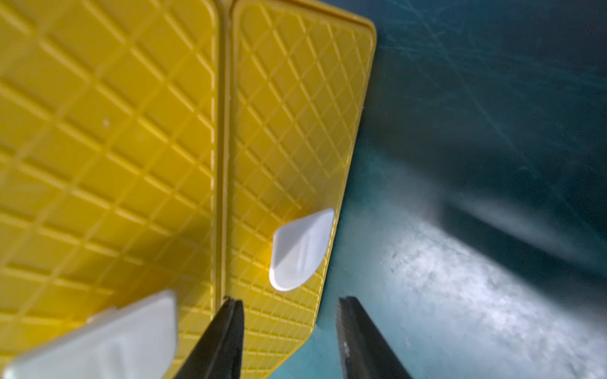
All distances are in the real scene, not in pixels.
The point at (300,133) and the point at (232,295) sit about 6.7 cm from each other.
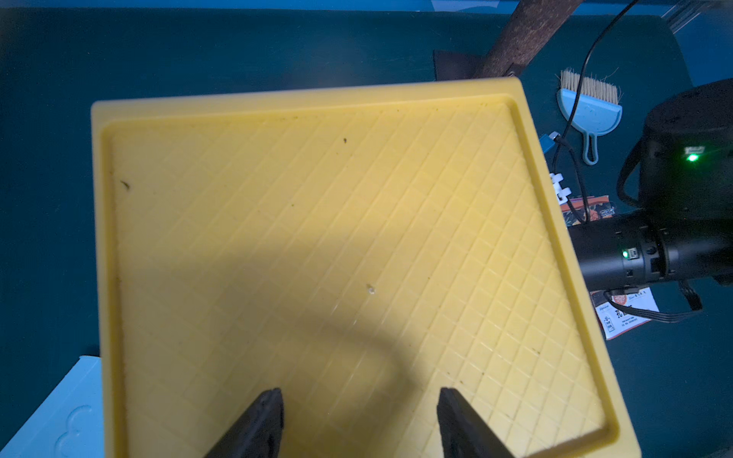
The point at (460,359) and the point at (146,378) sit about 12.4 cm from each other.
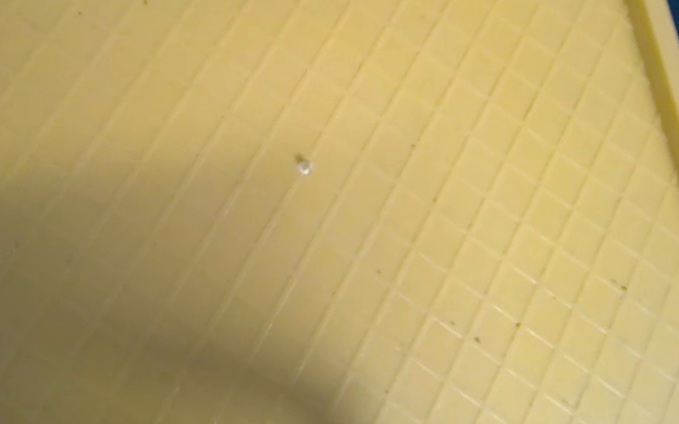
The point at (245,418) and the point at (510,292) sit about 6.7 cm from each other.
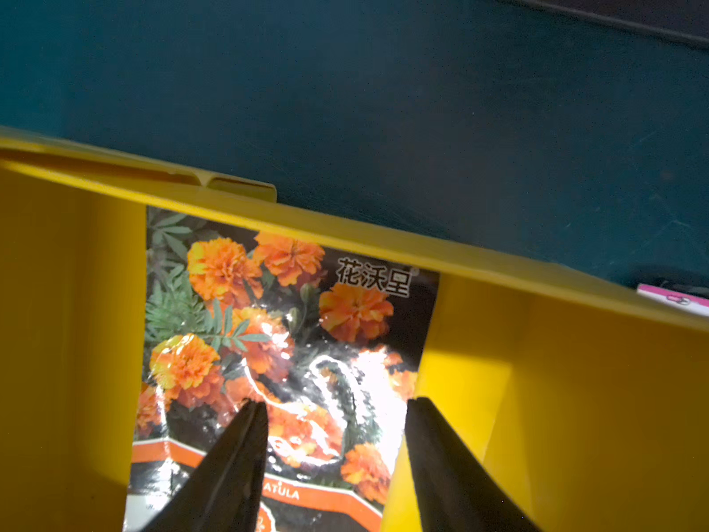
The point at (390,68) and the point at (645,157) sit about 13.9 cm from each other.
